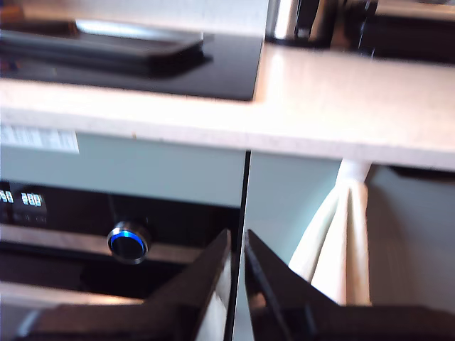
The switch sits 402 millimetres from the camera.
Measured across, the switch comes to 52 millimetres.
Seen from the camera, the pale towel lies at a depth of 328 millimetres.
